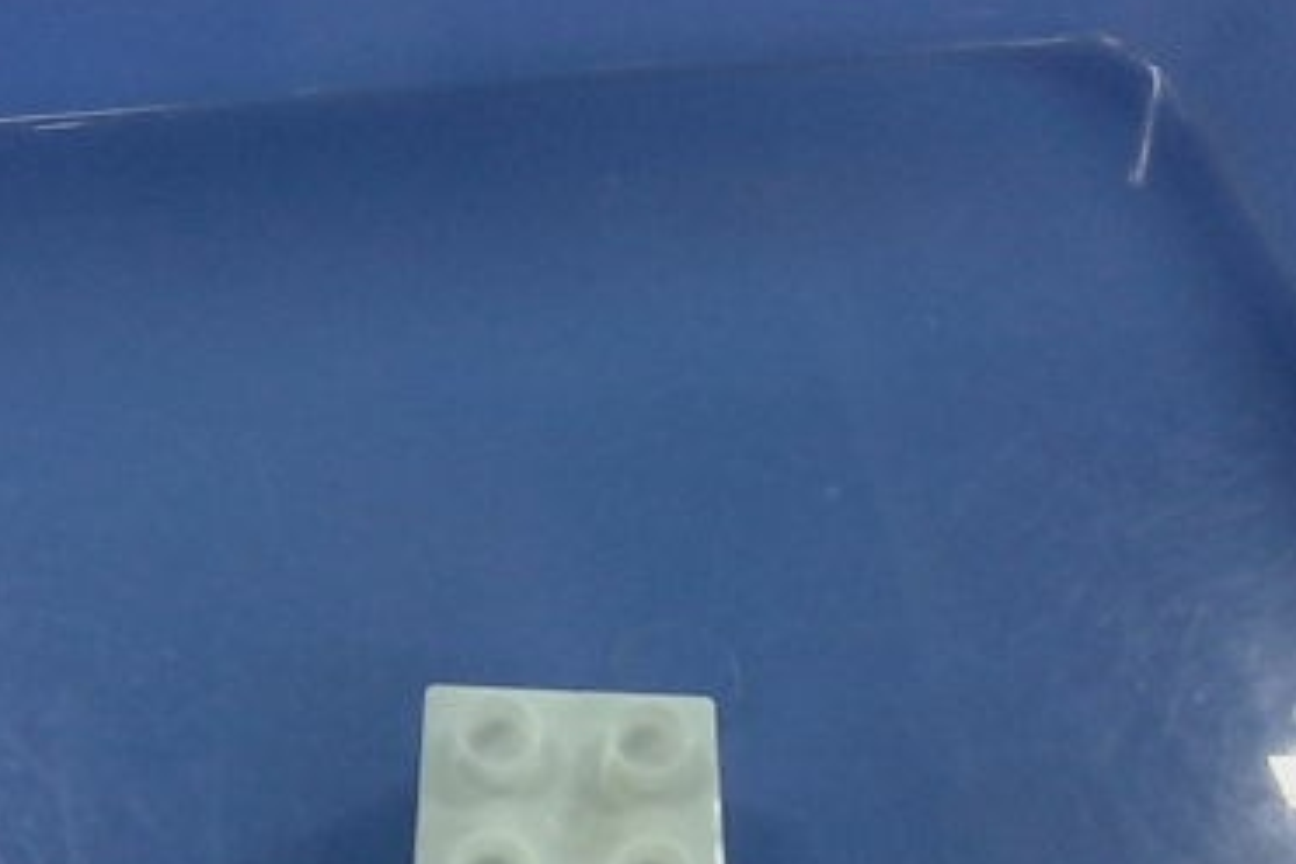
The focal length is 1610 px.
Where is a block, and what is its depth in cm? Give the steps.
Location: (566, 806)
Endpoints: (416, 855), (719, 855)
Size in the image = 719 - 416 = 303 px
True size ≈ 3.1 cm
Distance = focal length × true size / size in the image = 1610 × 3.1 / 303 = 16.5 cm
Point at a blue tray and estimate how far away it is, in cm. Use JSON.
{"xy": [952, 294], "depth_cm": 24.2}
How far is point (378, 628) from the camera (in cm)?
20.6
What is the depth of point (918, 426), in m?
0.227
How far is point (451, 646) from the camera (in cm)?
20.4
